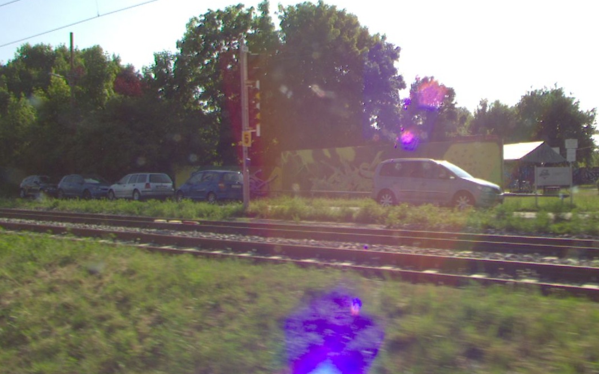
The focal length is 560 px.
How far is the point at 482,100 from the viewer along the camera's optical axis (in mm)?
68871

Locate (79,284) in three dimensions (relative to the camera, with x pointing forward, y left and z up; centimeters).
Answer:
(548, 200, -87)

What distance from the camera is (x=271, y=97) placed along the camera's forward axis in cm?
4704

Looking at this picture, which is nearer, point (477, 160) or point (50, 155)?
point (477, 160)

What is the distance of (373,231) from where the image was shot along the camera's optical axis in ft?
37.3

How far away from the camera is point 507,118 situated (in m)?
65.9

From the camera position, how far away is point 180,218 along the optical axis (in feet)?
51.0

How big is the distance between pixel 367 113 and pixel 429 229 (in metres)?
34.7

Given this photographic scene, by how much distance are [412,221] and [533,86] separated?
6618 cm

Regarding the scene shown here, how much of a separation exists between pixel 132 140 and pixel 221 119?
14.0 m

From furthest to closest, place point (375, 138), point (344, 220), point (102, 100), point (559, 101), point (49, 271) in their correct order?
1. point (559, 101)
2. point (375, 138)
3. point (102, 100)
4. point (344, 220)
5. point (49, 271)

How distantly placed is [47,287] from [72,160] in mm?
33559

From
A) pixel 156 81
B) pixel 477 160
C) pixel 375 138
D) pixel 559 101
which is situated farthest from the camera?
pixel 559 101

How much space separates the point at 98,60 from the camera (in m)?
38.4

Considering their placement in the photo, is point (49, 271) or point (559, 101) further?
point (559, 101)

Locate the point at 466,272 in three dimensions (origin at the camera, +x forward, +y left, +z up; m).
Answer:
(6.72, -2.09, -1.02)

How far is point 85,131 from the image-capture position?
3663cm

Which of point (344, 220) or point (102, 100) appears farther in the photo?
point (102, 100)

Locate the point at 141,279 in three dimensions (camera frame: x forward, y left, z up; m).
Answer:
(5.23, 1.38, -0.80)

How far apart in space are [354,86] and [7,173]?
87.5 feet

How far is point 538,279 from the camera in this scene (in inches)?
233

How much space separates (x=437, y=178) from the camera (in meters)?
16.8

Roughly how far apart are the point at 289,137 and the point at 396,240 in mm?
34250
